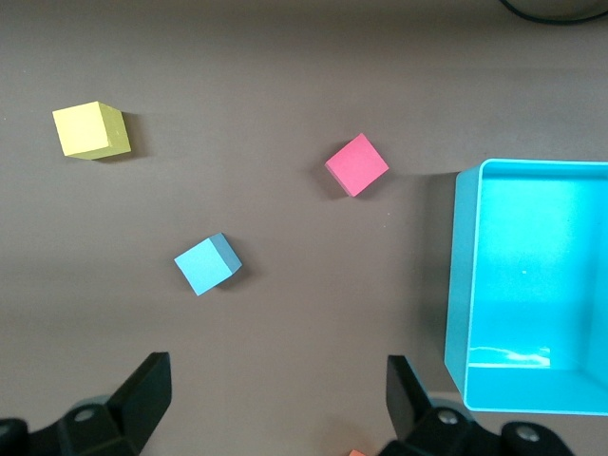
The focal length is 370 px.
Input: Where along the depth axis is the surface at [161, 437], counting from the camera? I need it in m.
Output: 0.589 m
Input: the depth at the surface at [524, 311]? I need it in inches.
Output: 21.8 in
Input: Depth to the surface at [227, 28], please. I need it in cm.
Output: 52.4 cm
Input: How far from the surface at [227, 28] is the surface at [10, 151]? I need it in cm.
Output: 37.3 cm
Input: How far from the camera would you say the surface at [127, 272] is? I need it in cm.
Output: 56.2 cm
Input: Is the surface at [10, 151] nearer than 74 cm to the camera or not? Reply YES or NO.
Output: YES
